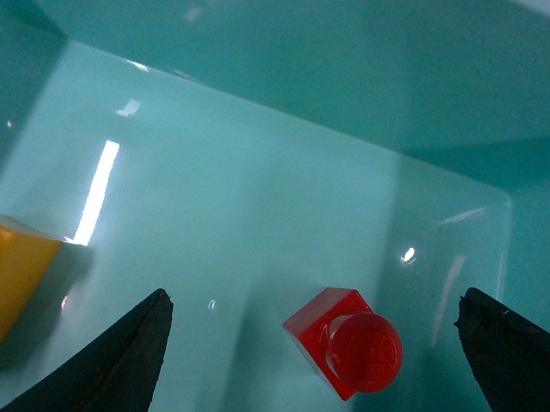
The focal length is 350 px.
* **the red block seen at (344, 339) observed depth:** 118 mm
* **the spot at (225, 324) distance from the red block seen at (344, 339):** 69 mm
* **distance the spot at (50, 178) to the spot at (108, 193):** 28 mm
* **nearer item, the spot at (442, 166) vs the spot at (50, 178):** the spot at (50, 178)
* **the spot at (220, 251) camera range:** 173 mm
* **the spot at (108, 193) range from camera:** 170 mm
